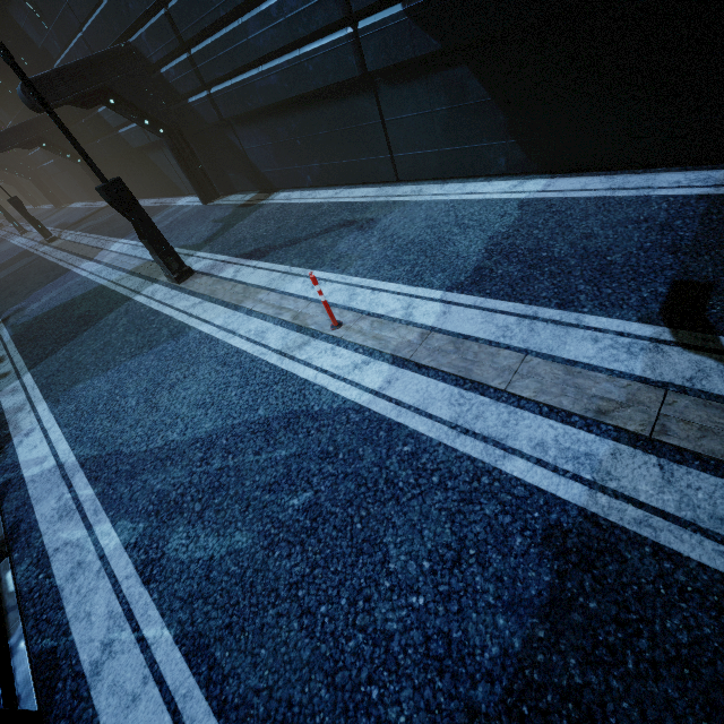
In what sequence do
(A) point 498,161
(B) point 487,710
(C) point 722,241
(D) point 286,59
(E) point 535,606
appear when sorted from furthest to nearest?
(D) point 286,59 → (A) point 498,161 → (C) point 722,241 → (E) point 535,606 → (B) point 487,710

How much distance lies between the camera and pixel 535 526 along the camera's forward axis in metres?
2.88

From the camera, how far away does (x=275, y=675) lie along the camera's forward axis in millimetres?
2762

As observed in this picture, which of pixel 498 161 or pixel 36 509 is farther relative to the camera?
pixel 498 161

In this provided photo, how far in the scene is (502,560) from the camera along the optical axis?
2797 mm

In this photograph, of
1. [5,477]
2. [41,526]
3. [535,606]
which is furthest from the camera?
[5,477]

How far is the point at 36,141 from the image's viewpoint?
62.0 ft

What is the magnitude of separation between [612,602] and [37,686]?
491cm

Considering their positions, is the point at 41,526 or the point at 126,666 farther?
the point at 41,526

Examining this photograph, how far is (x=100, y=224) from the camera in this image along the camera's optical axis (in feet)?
63.1

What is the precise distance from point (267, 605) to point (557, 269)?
514 centimetres

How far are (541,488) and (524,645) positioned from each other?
113cm

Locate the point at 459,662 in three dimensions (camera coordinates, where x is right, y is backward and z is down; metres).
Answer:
(0.67, -2.47, 2.05)

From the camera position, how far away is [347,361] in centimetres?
502

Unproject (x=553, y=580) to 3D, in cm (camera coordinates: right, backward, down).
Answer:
(138, -261, 158)

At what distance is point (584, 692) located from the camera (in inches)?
86.2

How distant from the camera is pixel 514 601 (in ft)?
8.54

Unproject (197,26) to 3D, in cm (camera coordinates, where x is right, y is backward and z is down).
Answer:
(-421, -927, -859)

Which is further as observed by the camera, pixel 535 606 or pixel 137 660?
pixel 137 660

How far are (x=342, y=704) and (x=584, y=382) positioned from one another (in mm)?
3369

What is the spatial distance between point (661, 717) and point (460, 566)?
1.28 m

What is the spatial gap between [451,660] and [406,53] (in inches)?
347

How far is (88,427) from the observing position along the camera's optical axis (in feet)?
19.7
